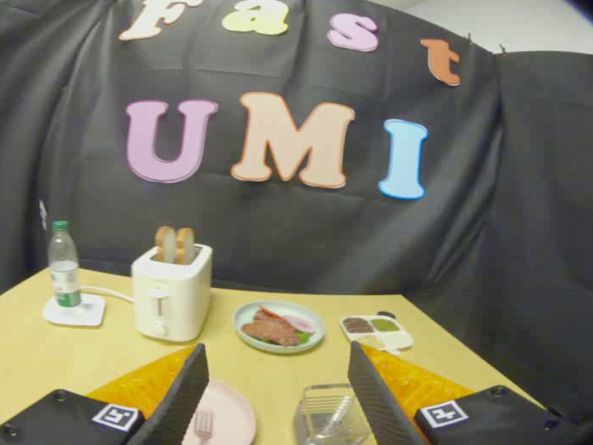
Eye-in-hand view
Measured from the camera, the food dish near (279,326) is 51.0 cm away.
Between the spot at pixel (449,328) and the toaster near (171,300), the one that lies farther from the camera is the spot at pixel (449,328).
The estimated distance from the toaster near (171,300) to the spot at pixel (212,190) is 46.8 cm.
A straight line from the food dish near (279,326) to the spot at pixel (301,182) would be 49.8 cm long.
